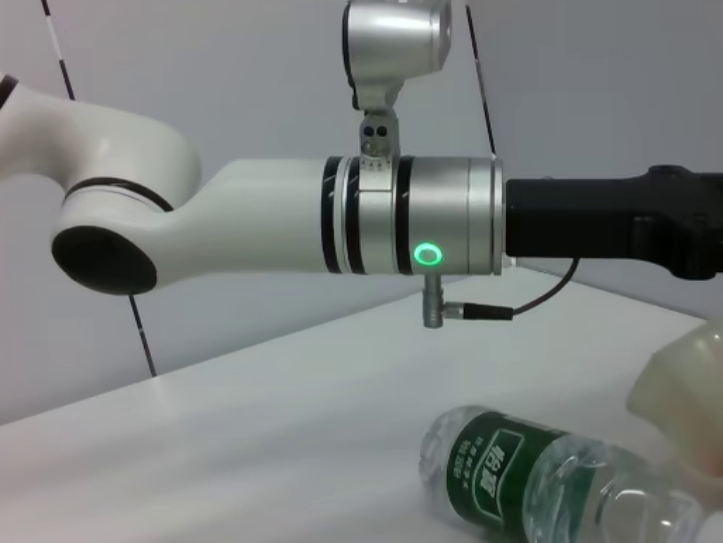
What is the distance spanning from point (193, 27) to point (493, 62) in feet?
0.989

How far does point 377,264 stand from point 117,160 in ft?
0.470

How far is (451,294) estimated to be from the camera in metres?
0.903

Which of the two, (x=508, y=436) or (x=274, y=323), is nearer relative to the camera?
(x=508, y=436)

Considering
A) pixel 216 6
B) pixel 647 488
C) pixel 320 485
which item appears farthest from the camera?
pixel 216 6

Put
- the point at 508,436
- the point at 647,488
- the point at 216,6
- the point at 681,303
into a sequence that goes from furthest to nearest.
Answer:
the point at 216,6
the point at 681,303
the point at 508,436
the point at 647,488

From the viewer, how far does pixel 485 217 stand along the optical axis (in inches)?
15.03

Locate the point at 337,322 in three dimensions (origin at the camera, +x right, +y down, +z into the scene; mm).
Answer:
(-25, 53, 893)

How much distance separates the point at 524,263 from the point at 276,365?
12.16 inches

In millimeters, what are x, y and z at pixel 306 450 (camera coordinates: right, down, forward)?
(-38, 126, 606)

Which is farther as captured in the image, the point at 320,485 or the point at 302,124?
the point at 302,124

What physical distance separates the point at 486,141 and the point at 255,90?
0.258 m

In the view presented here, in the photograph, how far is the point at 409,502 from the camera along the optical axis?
505 millimetres

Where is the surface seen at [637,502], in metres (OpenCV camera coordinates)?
(0.121, 0.101, 0.374)

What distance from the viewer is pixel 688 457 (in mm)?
406

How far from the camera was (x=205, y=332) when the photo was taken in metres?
0.873

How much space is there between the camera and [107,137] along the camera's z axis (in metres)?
0.442

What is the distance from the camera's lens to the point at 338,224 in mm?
391

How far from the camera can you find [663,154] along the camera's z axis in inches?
26.46

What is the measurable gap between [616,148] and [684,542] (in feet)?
1.438

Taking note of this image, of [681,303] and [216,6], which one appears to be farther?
[216,6]

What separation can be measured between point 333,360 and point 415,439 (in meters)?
0.204

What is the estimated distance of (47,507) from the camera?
613mm
